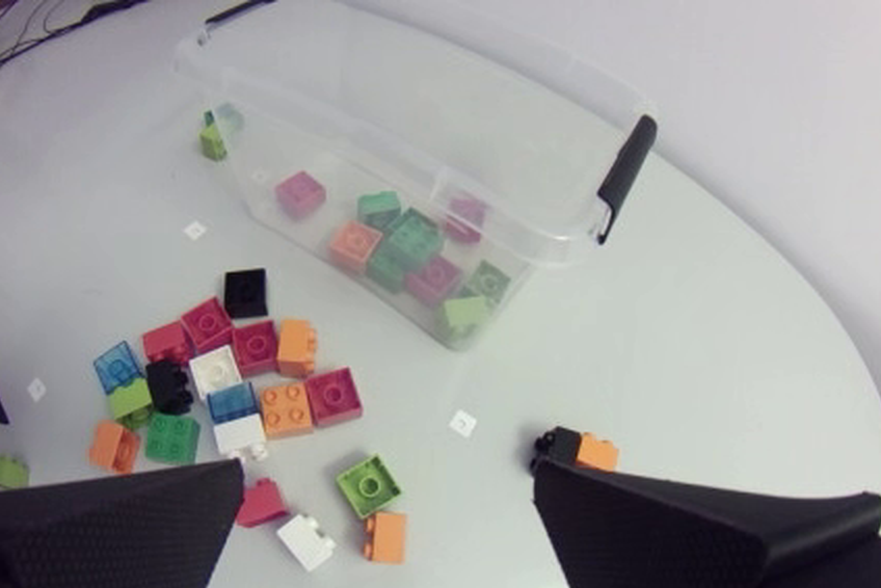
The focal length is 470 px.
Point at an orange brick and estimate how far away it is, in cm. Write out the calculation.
Pixel: (285, 412)
Edges: (280, 385), (290, 434)
Apparent span = √((290 - 280)² + (434 - 385)²) = 50 px
Actual span ≈ 3.4 cm
Depth = focal length · actual span / apparent span = 470 · 3.4 / 50 = 32.0 cm
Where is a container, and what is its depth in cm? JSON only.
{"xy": [364, 79], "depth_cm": 37.8}
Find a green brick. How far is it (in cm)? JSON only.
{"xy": [368, 487], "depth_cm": 29.9}
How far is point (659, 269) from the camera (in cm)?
42.0
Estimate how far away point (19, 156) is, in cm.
42.4
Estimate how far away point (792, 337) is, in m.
0.408
